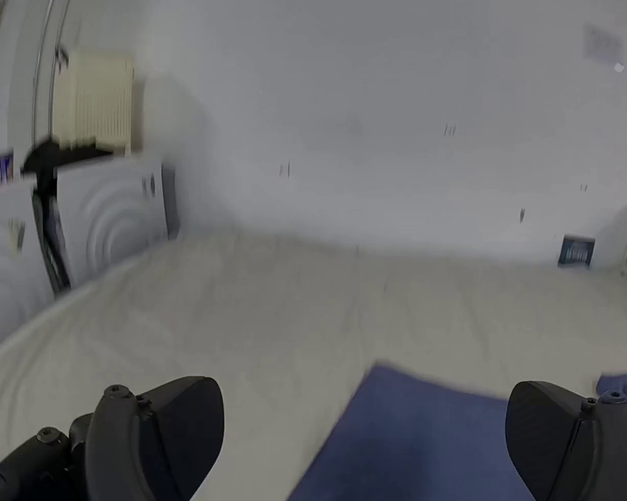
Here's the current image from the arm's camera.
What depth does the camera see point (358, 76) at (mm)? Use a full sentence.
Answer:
The camera is separated from point (358, 76) by 982mm.
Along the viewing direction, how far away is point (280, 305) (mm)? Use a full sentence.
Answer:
The distance from the camera to point (280, 305) is 701mm.
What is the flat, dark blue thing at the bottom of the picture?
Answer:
It looks like a piece of dark blue fabric.
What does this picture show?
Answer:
It shows a robot gripper's two dark fingers in front of a surface covered in pale cloth, with dark blue fabric lying on it and a whitish wall behind.
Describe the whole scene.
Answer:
A broad surface covered with a cream-coloured cloth stretches back to a plain whitish wall with a few small dark marks. Dark blue fabric lies at the front between two black gripper fingers, and a bit more blue shows at the right edge. On the left are white panels, one with a pattern of curved rings, with a cream ribbed object above them, and a small dark item sits by the wall on the right.
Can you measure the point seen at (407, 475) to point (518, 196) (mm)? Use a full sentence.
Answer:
Going straight from the point seen at (407, 475) to point (518, 196) covers 1065mm.
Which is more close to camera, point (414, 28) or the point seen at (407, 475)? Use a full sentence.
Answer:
Measured from the camera, the closer of point (414, 28) and the point seen at (407, 475) is the point seen at (407, 475).
